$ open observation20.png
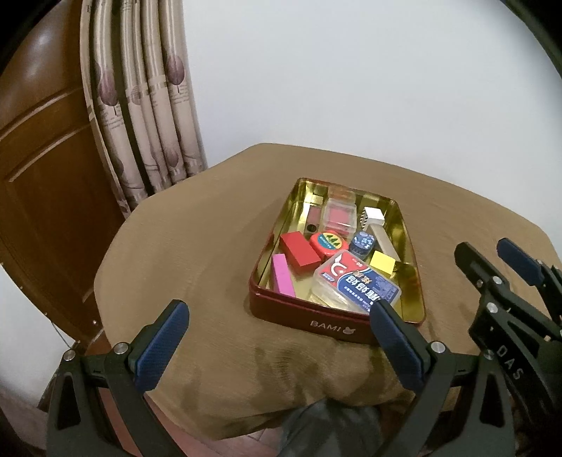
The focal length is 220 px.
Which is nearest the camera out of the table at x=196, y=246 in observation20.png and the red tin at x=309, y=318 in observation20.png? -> The red tin.
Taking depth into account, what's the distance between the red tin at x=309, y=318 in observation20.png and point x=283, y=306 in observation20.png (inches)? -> 1.0 inches.
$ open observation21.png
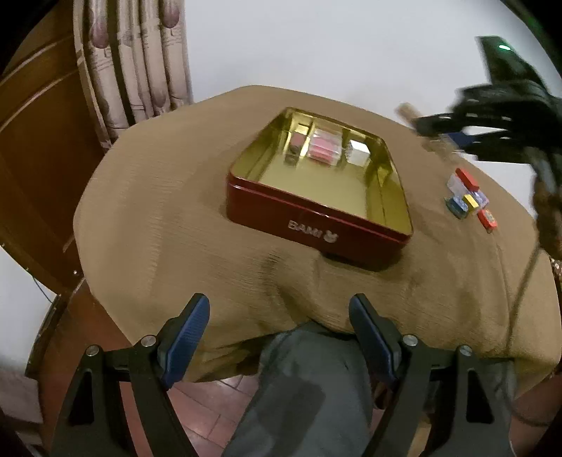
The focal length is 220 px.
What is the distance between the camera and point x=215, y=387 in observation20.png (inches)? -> 7.0 inches.
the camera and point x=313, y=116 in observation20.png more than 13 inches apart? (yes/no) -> Yes.
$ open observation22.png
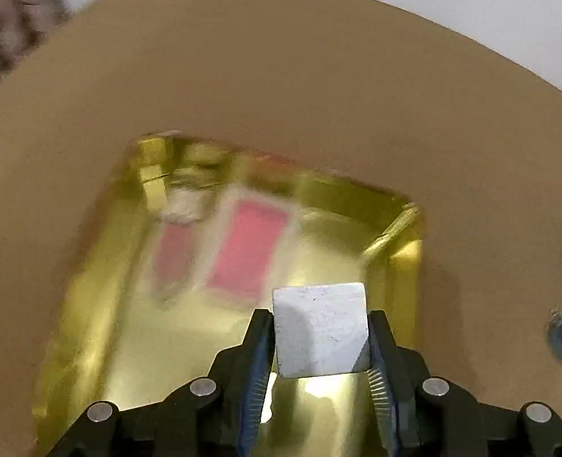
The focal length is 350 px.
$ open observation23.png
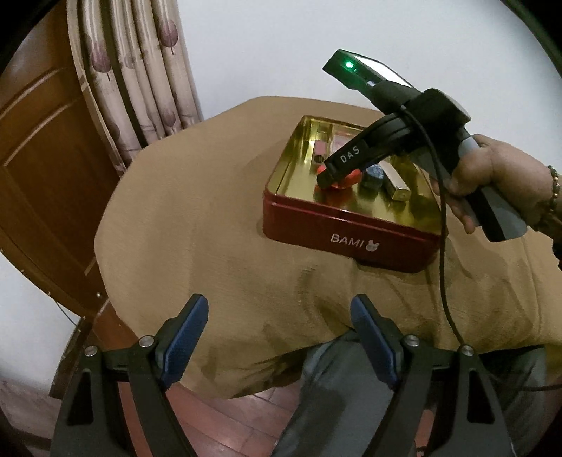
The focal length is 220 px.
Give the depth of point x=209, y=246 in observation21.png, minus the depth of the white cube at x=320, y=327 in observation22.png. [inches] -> 3.5 inches.
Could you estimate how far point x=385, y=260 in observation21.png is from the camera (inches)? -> 7.5 inches.
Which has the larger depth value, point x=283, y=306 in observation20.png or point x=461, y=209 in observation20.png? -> Point x=461, y=209 in observation20.png.
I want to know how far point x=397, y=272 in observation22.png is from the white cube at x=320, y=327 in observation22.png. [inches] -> 4.4 inches.
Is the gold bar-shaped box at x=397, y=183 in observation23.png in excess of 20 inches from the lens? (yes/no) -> No.
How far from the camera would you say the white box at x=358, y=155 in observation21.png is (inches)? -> 11.9 inches.
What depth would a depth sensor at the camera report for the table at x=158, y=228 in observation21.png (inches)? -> 8.2 inches.
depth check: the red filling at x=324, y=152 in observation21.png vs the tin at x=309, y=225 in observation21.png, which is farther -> The red filling.
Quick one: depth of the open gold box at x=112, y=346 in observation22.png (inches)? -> 7.3 inches.
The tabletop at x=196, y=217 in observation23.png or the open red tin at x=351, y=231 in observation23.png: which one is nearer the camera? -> The open red tin.
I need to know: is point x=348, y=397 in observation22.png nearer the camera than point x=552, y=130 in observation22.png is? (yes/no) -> Yes.
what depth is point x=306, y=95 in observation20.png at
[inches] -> 21.8 inches.
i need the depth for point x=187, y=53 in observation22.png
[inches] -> 12.1 inches.
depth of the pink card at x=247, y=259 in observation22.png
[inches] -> 8.2 inches.
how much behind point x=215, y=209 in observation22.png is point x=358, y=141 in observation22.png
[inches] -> 2.4 inches.
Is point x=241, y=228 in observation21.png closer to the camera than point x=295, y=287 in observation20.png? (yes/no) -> Yes.
